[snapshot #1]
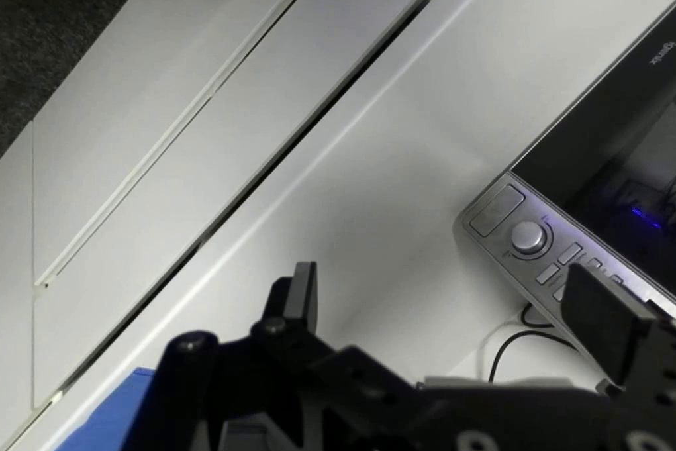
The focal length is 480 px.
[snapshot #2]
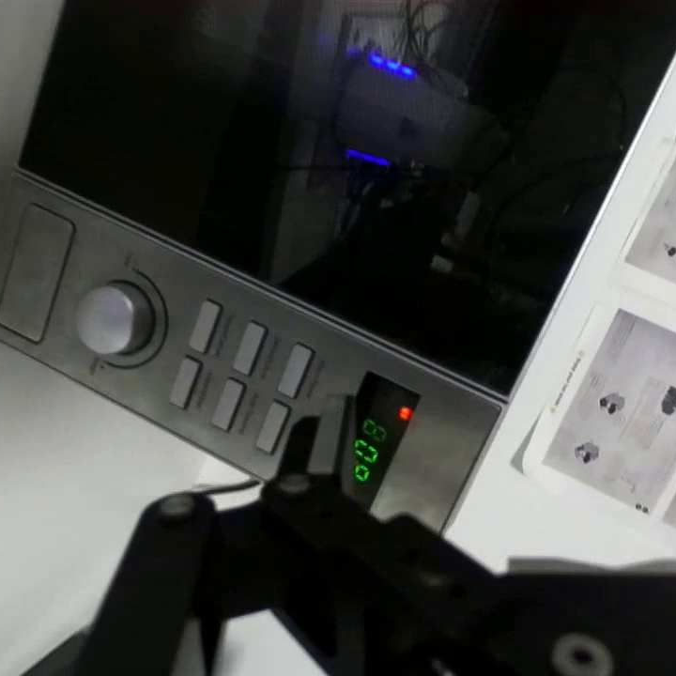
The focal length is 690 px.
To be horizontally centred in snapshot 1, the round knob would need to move left.
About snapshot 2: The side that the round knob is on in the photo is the left.
